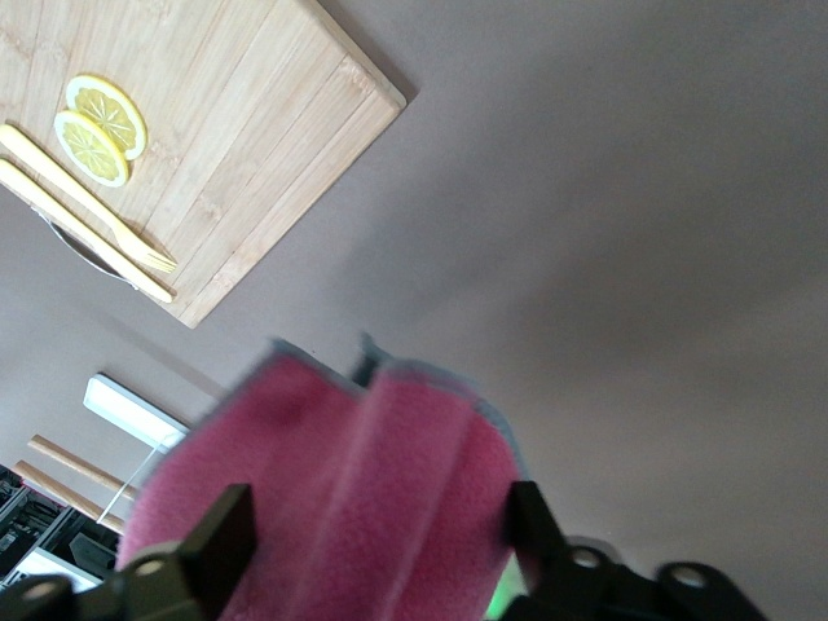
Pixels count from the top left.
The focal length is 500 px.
Horizontal and vertical move so the jaws point at the wooden board seen at (260, 100)? In millimeters, please.
=> 81 left / 170 up
Looking at this wrist-camera photo, should the end effector go up or down to be pointed right at the cloth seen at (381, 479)?
=> up
how far do the fingers have to go forward to get to the wooden board seen at (260, 100)
In millimeters, please. Number only.
=> 155
